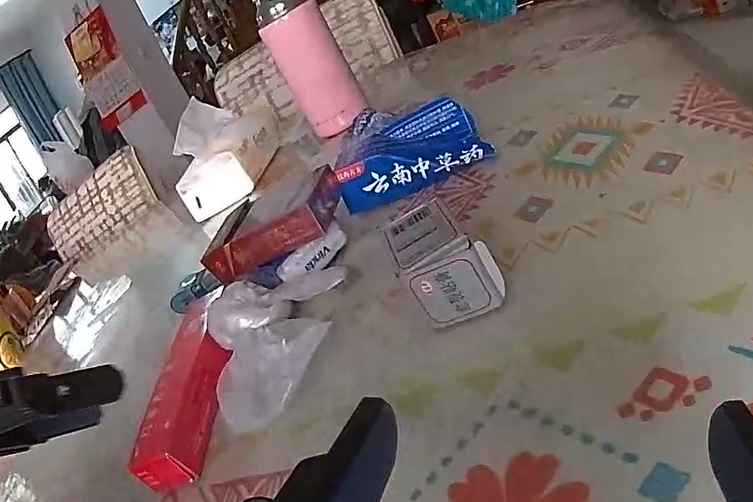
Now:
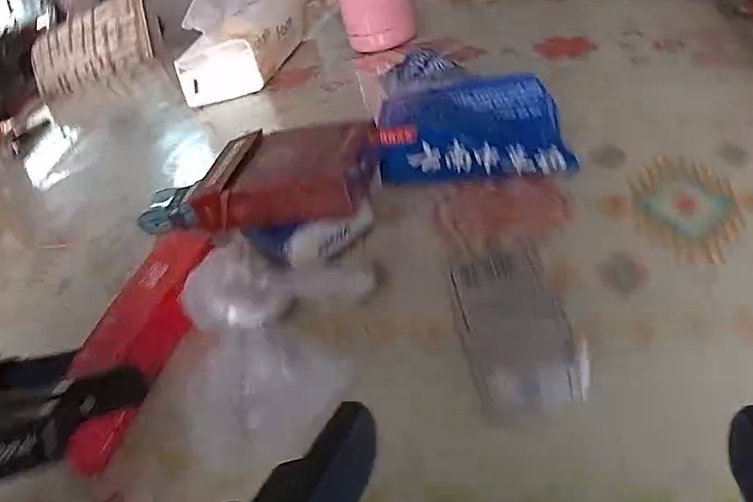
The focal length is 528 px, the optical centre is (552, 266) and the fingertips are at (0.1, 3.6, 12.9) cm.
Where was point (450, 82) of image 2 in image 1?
[387, 126]
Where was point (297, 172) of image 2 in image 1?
[276, 214]
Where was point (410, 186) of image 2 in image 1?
[373, 210]
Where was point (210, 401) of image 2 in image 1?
[234, 388]
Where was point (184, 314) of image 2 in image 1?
[212, 346]
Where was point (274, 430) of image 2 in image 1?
[282, 388]
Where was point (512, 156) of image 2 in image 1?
[442, 162]
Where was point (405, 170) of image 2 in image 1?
[363, 197]
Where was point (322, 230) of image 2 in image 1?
[304, 253]
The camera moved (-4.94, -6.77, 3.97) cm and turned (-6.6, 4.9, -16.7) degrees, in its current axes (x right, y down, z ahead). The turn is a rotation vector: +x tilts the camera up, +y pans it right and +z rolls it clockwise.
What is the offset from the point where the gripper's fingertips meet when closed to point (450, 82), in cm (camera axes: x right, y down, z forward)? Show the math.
Same point in image 1: (387, 126)
Lens distortion: small
Corrected for the turn = (387, 126) rotated by (6.6, -4.9, 16.7) degrees = (389, 2)
Parallax in y = 2 − 82 = -80 px
Pixels from centre = 2 − 266 = -264 px
Depth = (focal length × move down − pixels from centre × move ahead) ÷ parallax = (528 × (-6.77) − (-264) × 3.97) ÷ (-80) = (-3574.56 − (-1048.08)) ÷ (-80) = -2526.48 ÷ (-80) = 31.6 cm
Right of the camera ≈ -6.4 cm
Down from the camera ≈ -11.6 cm
Offset = (right, down, depth) − fingertips = (-6.4, -11.6, 31.6) − (0.1, 3.6, 12.9) = (-6.5, -15.2, 18.7) cm
Would the fingertips close on that exact spot? no
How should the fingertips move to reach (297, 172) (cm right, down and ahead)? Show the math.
Same point in image 1: (276, 214)
Lens distortion: too large to triangulate
Depth by eye ≈ 21.6 cm
Right of the camera ≈ -11.5 cm
Down from the camera ≈ -4.2 cm
Offset = (right, down, depth) − fingertips = (-11.5, -4.2, 21.6) − (0.1, 3.6, 12.9) = (-11.6, -7.8, 8.7) cm
Would the fingertips close on that exact spot? no
